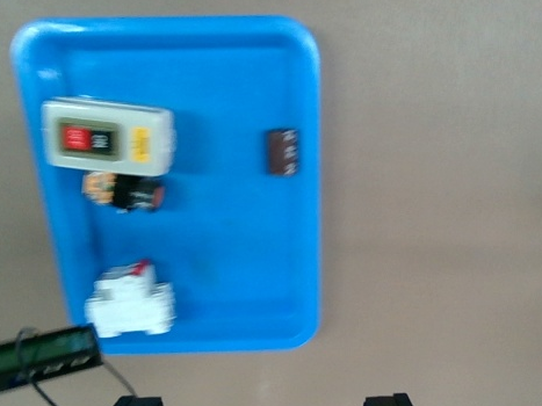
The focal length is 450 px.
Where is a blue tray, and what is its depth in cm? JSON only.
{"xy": [233, 233], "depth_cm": 47.7}
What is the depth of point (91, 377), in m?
0.541
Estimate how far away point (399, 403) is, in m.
0.157
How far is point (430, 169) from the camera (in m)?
0.458
